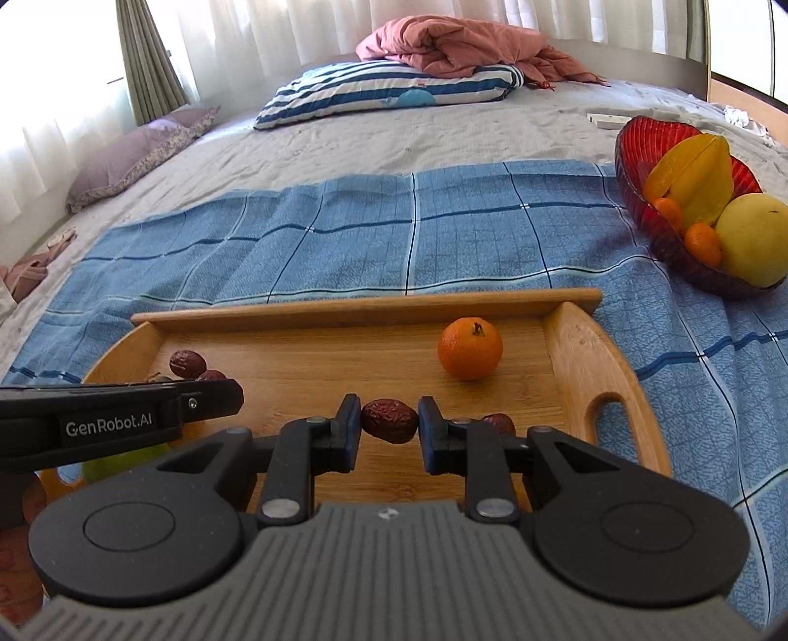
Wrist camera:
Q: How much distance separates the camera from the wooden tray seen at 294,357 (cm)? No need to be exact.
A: approx. 23 centimeters
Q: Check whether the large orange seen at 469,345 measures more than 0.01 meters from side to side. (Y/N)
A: Y
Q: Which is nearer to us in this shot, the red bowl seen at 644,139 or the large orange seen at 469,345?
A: the large orange
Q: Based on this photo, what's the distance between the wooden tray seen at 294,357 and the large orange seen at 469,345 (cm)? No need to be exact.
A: approx. 11 centimeters
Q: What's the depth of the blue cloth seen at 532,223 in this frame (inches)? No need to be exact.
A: approx. 12 inches
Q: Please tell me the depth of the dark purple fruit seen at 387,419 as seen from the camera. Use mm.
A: approx. 122 millimeters
